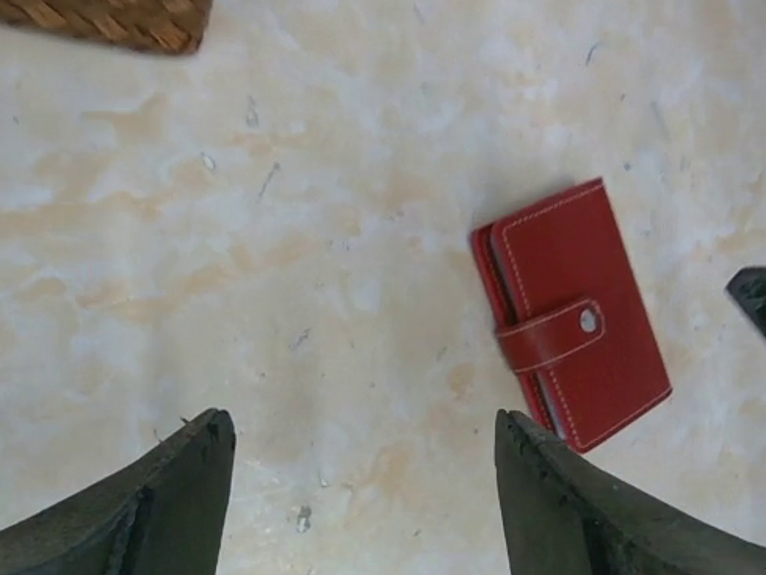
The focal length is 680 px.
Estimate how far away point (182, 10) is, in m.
0.197
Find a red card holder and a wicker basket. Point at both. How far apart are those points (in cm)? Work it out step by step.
Red card holder: pixel (574, 332), depth: about 27.9 cm
Wicker basket: pixel (137, 7), depth: about 19.4 cm
Difference across the image: about 17.9 cm
Depth difference = 27.9 - 19.4 = 8.5 cm
Distance = sqrt(difference across the image^2 + depth difference^2) = sqrt(17.9^2 + 8.5^2) = 19.8 cm
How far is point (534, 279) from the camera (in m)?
0.277
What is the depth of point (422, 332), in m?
0.270
